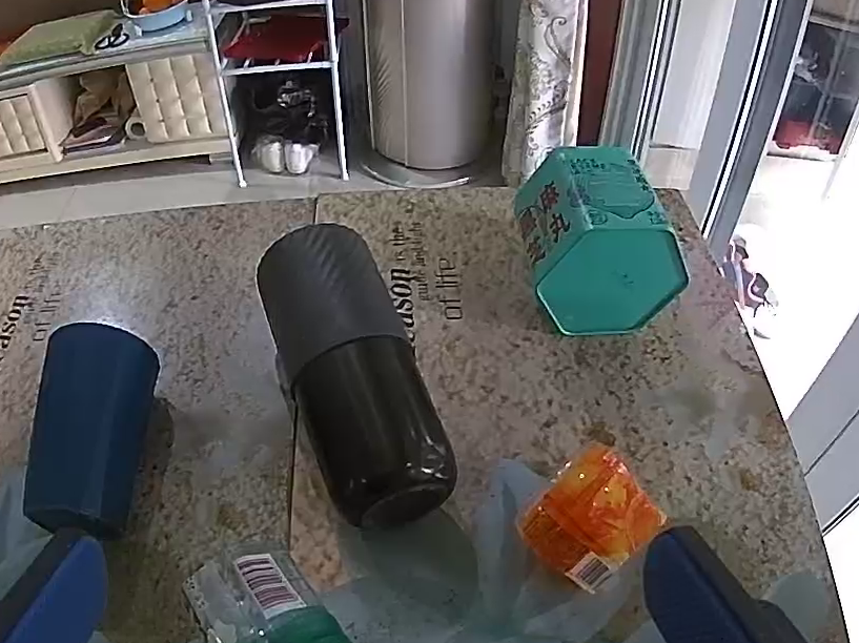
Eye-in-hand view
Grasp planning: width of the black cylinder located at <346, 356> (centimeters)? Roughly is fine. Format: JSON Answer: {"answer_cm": 7}
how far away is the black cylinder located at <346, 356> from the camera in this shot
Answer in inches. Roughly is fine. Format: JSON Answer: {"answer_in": 13}
